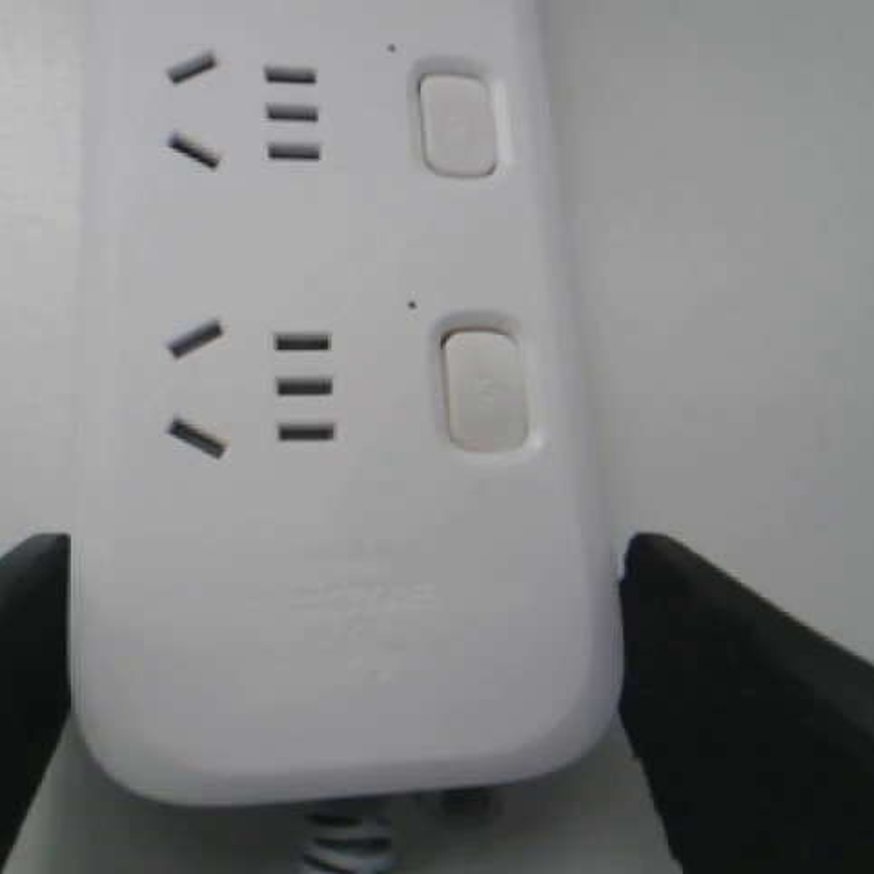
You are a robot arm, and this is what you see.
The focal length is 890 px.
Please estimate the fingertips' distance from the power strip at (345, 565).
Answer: 12 mm.
